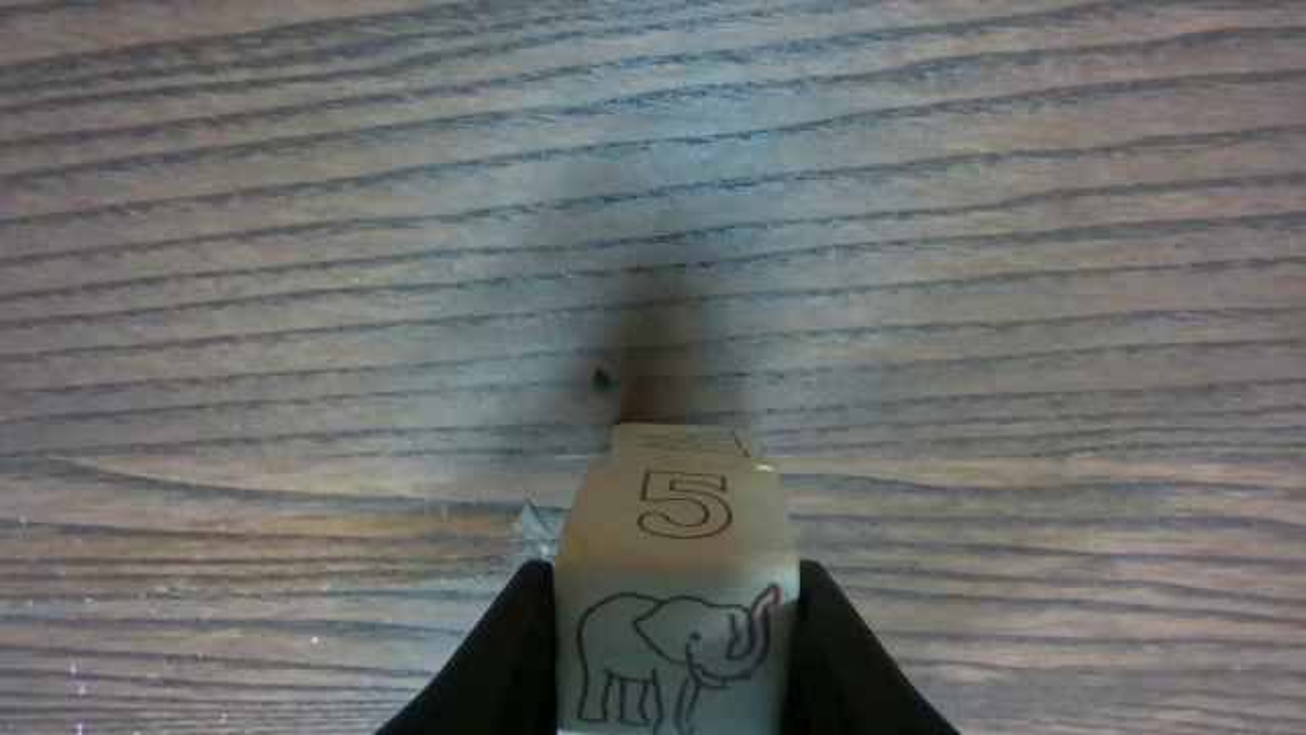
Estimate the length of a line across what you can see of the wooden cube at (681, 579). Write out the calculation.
Real span ≈ 3.1 cm
Opposite edges: (556, 579), (796, 579)
Apparent span = 796 − 556 = 240 px
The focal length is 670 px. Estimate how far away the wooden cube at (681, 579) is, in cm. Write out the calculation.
Depth = focal length × real span / apparent span = 670 × 3.1 / 240 = 8.7 cm
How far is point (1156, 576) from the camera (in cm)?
15.6
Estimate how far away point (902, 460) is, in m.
0.151
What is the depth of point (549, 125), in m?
0.140
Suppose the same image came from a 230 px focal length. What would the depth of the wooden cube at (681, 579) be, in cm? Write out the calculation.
Depth = focal length × real span / apparent span = 230 × 3.1 / 240 = 3.0 cm
